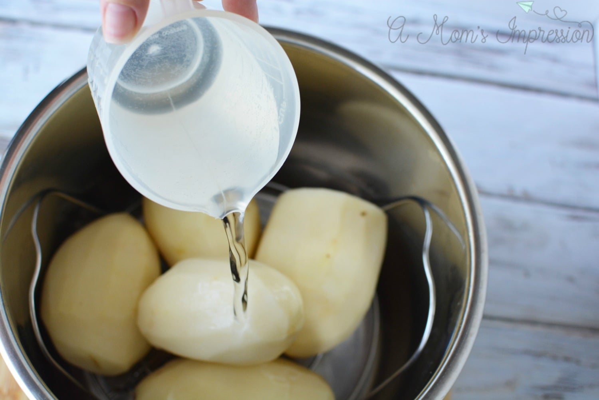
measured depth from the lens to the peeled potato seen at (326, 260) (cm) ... 35.7
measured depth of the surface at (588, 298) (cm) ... 41.7
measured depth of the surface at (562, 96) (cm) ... 45.9
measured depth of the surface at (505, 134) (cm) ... 45.0
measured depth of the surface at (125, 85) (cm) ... 27.0
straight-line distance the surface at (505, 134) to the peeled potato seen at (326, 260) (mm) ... 169
